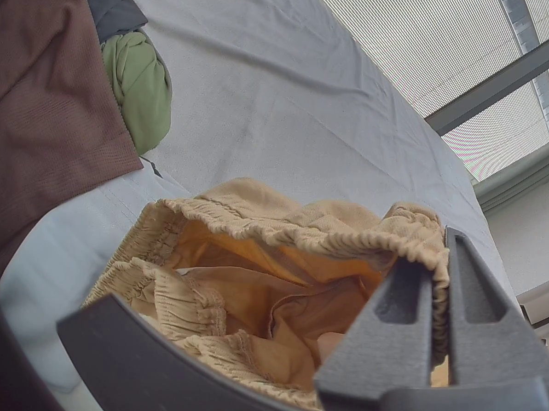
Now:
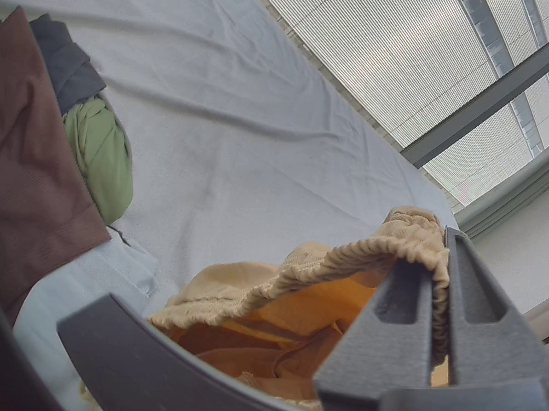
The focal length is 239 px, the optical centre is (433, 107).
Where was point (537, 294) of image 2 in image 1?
[545, 272]
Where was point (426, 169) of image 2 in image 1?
[445, 140]
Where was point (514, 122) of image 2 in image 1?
[535, 102]
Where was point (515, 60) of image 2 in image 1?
[541, 38]
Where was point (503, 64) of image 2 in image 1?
[528, 42]
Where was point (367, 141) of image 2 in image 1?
[393, 106]
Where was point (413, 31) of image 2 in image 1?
[442, 0]
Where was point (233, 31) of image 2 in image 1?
out of view
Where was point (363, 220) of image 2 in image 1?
[390, 176]
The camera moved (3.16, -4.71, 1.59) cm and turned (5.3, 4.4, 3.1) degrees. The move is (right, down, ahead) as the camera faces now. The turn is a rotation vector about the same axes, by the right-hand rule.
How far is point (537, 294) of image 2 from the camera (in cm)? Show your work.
In image 1: (545, 272)
Lens distortion: too large to triangulate
Estimated depth: about 145.8 cm
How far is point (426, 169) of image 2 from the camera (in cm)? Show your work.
In image 1: (445, 140)
Lens distortion: small
Without the rotation = (445, 140) rotated by (-5.3, -4.4, -3.1) degrees = (429, 163)
Shift in y = 163 - 169 = -6 px, too small to triangulate
Estimated depth: about 157.3 cm
